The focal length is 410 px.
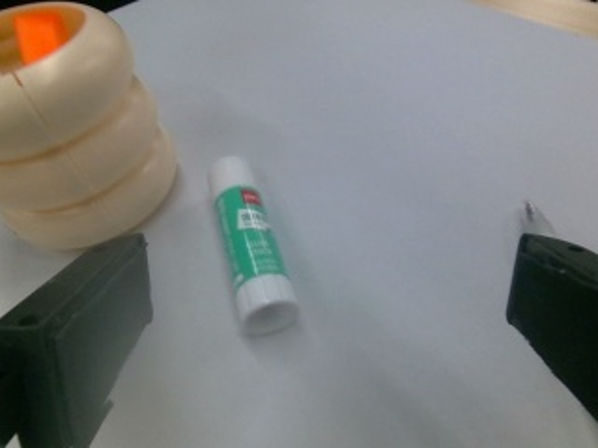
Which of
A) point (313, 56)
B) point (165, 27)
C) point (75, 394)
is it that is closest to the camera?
point (75, 394)

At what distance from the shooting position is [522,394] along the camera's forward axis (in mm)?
152

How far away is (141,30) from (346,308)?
0.37 metres

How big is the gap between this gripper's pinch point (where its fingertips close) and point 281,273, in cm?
6.5

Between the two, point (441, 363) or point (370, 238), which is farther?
point (370, 238)

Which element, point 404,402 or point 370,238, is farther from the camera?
point 370,238

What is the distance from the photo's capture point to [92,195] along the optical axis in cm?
19.7

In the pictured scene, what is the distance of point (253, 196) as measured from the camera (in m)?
0.20

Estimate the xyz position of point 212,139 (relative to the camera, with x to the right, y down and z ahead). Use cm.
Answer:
(-5.9, -5.8, 27.6)

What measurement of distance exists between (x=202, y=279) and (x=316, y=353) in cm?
6.9

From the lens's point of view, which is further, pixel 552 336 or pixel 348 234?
pixel 348 234

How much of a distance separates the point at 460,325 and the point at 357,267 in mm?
51

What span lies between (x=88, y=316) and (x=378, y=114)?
236mm

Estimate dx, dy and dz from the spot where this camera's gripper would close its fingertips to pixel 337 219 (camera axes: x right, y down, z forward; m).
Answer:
(0.014, -0.009, 0.104)

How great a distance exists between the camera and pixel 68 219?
0.653 feet

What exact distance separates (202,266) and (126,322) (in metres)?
0.13

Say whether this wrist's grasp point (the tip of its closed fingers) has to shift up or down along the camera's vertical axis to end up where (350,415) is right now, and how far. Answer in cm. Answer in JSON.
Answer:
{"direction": "down", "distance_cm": 6.7}

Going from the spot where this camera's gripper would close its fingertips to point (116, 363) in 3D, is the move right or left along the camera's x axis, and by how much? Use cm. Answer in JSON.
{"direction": "left", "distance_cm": 4.2}

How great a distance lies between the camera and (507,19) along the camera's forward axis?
0.32 m

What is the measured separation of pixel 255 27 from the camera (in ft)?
1.23

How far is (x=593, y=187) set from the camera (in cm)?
20.8

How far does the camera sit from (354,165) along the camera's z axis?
241 millimetres

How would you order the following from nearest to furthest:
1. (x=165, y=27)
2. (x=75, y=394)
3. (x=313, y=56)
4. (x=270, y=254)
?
(x=75, y=394)
(x=270, y=254)
(x=313, y=56)
(x=165, y=27)

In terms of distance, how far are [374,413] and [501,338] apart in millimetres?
60

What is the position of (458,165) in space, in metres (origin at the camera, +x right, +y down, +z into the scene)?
(0.090, -0.033, 0.230)

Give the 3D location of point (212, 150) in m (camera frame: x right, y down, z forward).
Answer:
(-0.058, -0.049, 0.268)

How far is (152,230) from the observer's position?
0.23 m
